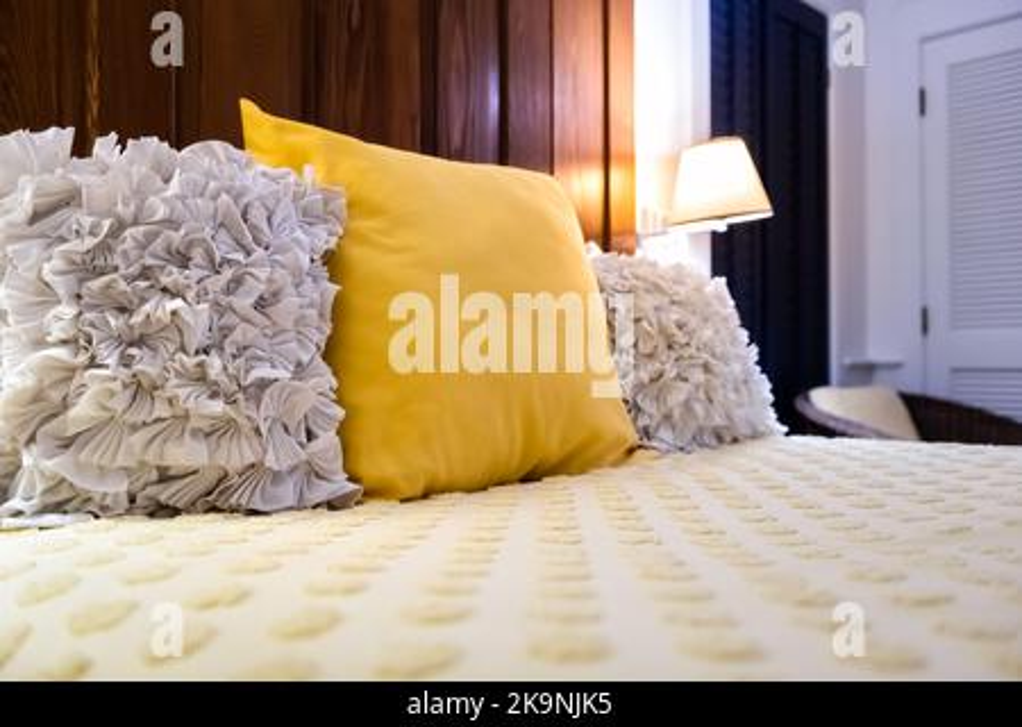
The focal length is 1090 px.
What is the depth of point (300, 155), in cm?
150.7
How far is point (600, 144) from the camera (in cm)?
242.3
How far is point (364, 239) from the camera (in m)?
1.449
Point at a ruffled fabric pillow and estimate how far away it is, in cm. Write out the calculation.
Position in the image: (682, 357)
Endpoints: (616, 255), (736, 441)
Apparent span = √((736 - 616)² + (441 - 255)²) = 221 px
Actual span ≈ 37.6 cm
Distance from the camera = focal length · actual span / apparent span = 1090 · 37.6 / 221 = 185.4 cm
